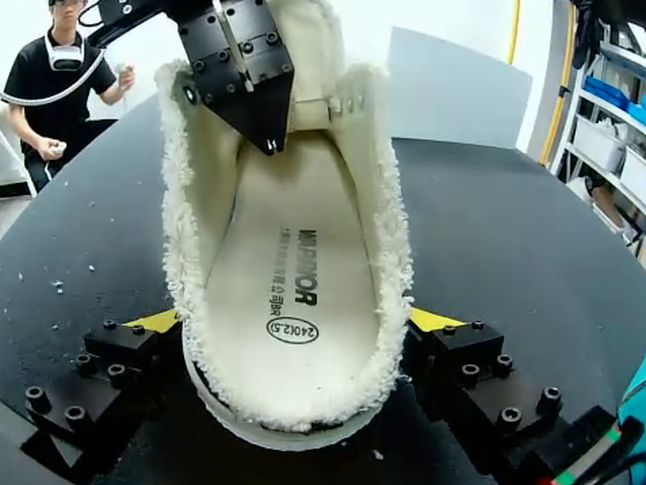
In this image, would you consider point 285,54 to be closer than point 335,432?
No

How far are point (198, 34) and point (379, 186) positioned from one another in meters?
0.10

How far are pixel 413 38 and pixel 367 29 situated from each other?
1130 mm

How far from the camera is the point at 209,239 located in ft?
0.36

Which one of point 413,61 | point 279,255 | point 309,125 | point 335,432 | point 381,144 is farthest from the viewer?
point 413,61

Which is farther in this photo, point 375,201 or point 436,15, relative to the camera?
point 436,15

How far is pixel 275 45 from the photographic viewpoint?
0.10m

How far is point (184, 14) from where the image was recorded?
0.283 feet

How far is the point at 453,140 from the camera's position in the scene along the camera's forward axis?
364 millimetres

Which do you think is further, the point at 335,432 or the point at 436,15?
the point at 436,15

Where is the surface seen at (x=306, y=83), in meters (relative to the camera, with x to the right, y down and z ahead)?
(-0.008, -0.085, 0.137)

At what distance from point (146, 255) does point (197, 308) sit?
92 mm

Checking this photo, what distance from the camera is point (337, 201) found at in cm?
14.7

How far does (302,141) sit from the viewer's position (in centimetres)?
15.6

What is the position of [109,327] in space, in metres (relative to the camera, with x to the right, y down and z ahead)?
(-0.064, 0.029, 0.067)

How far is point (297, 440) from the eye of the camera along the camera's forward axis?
0.221 feet

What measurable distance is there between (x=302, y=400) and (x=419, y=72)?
35.0cm

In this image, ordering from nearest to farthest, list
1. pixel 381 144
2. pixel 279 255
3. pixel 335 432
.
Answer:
pixel 335 432, pixel 381 144, pixel 279 255

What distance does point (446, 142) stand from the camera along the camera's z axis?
357 millimetres

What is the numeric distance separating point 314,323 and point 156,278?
0.296 feet

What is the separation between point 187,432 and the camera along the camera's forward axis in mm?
80

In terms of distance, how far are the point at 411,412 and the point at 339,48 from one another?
17.8 cm

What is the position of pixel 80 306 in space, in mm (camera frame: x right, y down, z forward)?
(-123, 38, 106)
